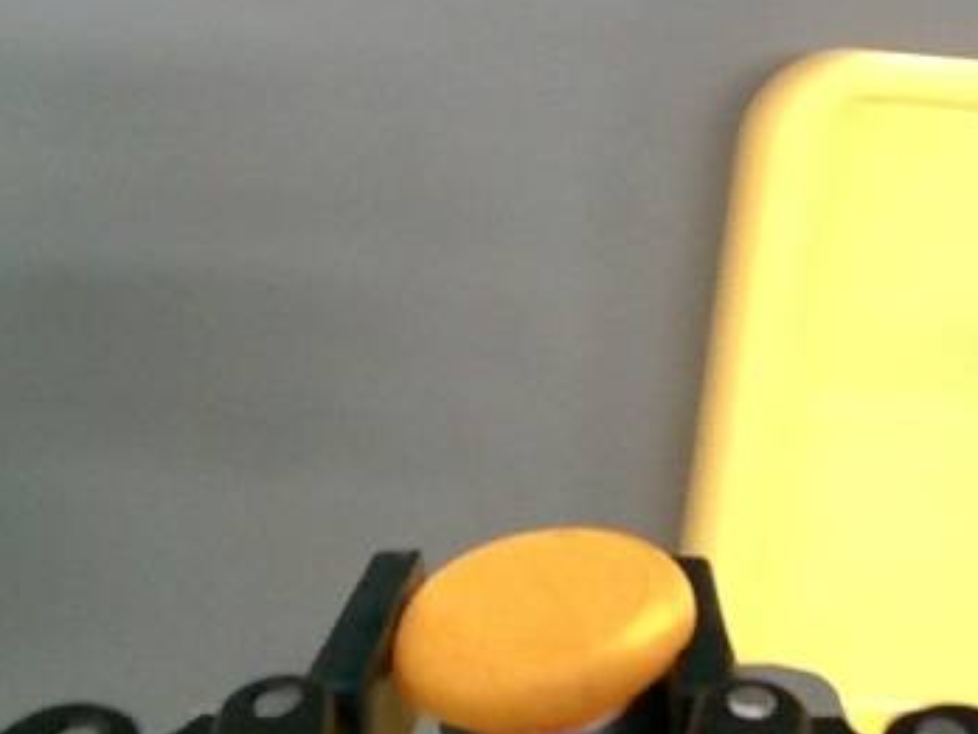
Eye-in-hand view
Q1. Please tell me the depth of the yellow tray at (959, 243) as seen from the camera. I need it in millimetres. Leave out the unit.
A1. 428

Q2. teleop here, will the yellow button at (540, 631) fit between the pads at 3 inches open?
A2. yes

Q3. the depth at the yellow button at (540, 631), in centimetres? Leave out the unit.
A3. 13

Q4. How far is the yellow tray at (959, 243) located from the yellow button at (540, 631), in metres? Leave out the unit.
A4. 0.34

